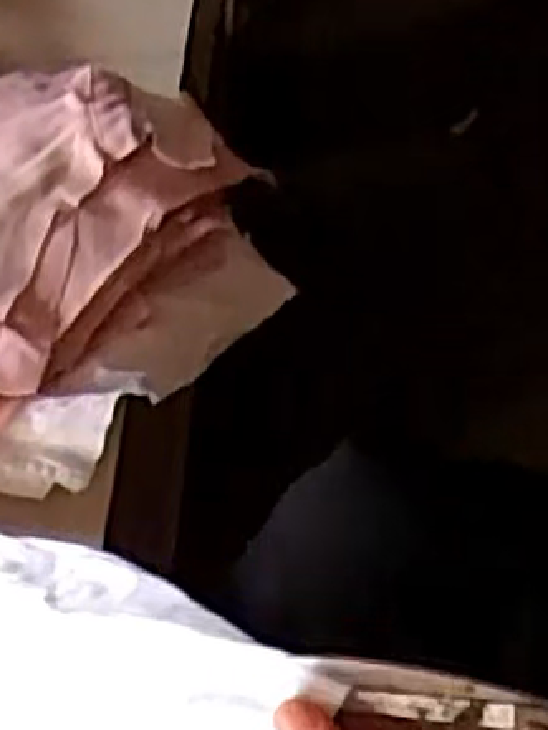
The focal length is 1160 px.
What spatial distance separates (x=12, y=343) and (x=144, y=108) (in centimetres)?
15.5

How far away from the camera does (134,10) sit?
79.6 centimetres

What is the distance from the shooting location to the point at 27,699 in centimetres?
49.5

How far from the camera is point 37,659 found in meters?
0.497

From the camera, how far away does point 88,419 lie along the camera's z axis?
571 mm

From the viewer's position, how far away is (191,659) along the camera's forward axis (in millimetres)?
449

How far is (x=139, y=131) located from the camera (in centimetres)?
62.6

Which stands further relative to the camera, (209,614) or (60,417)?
(60,417)

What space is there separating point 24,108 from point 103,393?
18.5 centimetres

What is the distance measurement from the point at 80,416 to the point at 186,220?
128 millimetres

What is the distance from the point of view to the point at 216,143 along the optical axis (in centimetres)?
65.6

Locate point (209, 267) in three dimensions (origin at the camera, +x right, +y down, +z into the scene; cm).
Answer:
(-3.5, -5.4, 64.0)

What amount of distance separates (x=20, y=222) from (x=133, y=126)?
3.07 inches

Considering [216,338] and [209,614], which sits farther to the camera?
[216,338]

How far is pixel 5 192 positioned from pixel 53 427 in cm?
13.7

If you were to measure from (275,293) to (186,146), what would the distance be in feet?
0.314

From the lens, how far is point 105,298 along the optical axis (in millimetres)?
609

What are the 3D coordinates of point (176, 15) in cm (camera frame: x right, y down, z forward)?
(-6.8, -24.1, 79.1)

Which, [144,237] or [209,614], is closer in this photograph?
[209,614]

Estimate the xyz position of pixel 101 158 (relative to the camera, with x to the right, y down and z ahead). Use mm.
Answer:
(-91, -111, 623)

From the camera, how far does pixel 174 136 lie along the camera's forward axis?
644 millimetres
